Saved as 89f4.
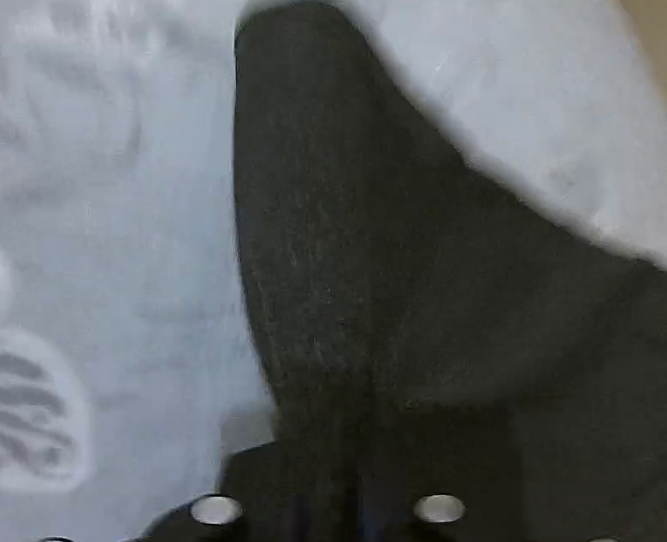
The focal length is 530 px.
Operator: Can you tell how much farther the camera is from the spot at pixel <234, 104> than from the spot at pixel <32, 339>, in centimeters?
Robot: The offset in depth of the spot at pixel <234, 104> relative to the spot at pixel <32, 339> is 6.3 centimetres.
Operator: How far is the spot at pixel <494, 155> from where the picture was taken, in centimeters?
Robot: The spot at pixel <494, 155> sits 28.3 centimetres from the camera.
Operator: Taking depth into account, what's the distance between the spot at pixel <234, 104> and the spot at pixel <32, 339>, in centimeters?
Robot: Straight-line distance, the spot at pixel <234, 104> to the spot at pixel <32, 339>: 10.9 centimetres.
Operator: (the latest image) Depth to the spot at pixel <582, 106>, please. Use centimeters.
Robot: The distance between the lens and the spot at pixel <582, 106> is 41.7 centimetres.
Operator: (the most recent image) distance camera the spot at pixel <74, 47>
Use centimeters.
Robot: Measured from the camera, the spot at pixel <74, 47> is 15.7 centimetres away.
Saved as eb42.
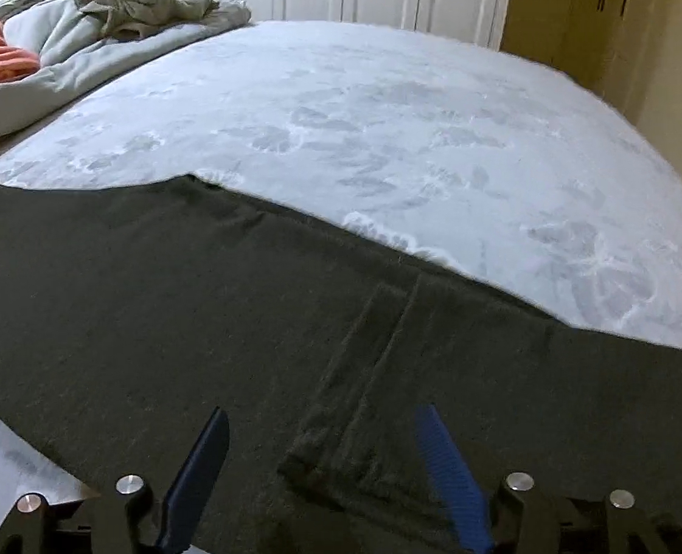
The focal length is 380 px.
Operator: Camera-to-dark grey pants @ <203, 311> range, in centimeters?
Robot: The distance between the lens and the dark grey pants @ <203, 311> is 19.9 centimetres.
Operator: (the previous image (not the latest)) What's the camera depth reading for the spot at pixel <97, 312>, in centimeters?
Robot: The spot at pixel <97, 312> has a depth from the camera of 13.3 centimetres.
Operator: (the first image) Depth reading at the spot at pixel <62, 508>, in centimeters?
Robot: From where the picture was taken, the spot at pixel <62, 508> is about 10.9 centimetres away.
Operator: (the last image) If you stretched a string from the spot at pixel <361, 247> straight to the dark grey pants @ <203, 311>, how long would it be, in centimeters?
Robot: The distance separating the spot at pixel <361, 247> and the dark grey pants @ <203, 311> is roughly 10.9 centimetres.
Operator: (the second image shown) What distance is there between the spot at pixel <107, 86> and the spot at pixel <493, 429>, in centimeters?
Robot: The distance of the spot at pixel <107, 86> from the spot at pixel <493, 429> is about 87.9 centimetres.
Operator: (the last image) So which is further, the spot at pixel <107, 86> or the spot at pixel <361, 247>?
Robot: Measured from the camera, the farther of the spot at pixel <107, 86> and the spot at pixel <361, 247> is the spot at pixel <107, 86>.
